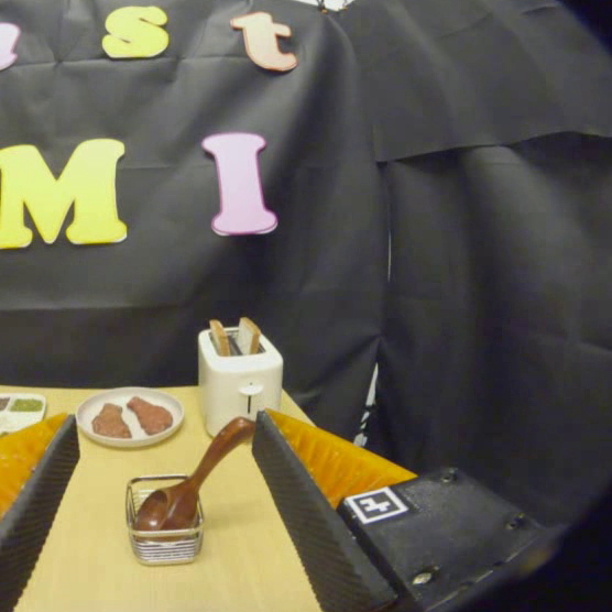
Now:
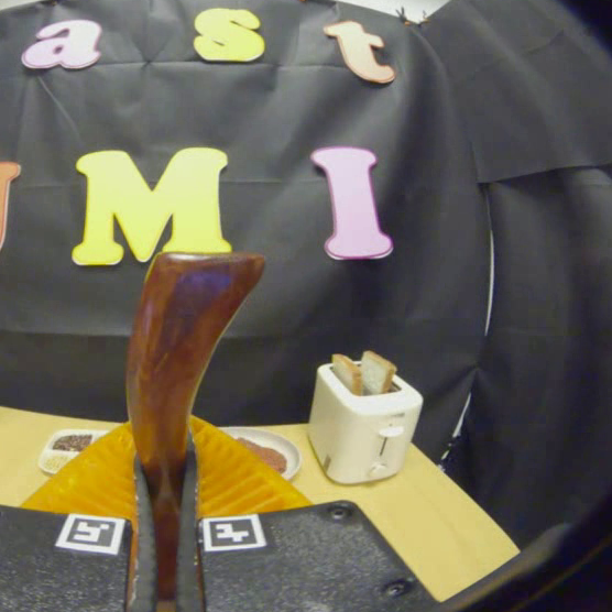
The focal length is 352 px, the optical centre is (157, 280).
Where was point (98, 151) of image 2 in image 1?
[11, 146]
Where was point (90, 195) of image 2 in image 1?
[4, 186]
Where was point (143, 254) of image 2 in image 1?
[49, 237]
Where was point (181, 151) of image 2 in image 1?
[83, 143]
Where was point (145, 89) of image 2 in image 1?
[55, 87]
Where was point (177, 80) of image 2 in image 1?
[84, 78]
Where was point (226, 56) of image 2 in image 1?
[130, 53]
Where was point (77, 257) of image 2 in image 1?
out of view
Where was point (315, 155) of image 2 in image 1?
[205, 142]
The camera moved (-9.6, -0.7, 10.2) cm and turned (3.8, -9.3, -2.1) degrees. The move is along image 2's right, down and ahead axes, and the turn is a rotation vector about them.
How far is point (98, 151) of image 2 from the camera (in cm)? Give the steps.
Same point in image 1: (11, 146)
Lens distortion: too large to triangulate
Estimated depth ≈ 77.7 cm
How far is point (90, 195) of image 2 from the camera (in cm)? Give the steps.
Same point in image 1: (4, 186)
Lens distortion: too large to triangulate
Estimated depth ≈ 77.8 cm
